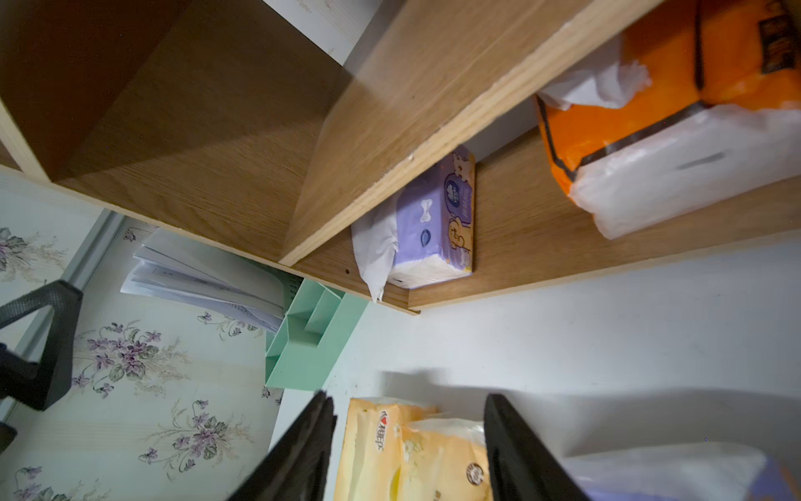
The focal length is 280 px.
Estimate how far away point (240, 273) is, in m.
0.47
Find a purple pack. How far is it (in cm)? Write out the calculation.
Pixel: (438, 199)
Edge pixels: (396, 215), (472, 219)
Size in pixels = √((472 - 396)² + (219 - 215)²) = 76 px
Real size ≈ 7.2 cm
Depth = focal length × real size / size in pixels = 280 × 7.2 / 76 = 26.5 cm
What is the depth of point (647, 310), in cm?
17.2
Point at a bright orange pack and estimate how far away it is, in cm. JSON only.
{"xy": [716, 51], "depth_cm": 11.4}
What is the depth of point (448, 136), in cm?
10.5
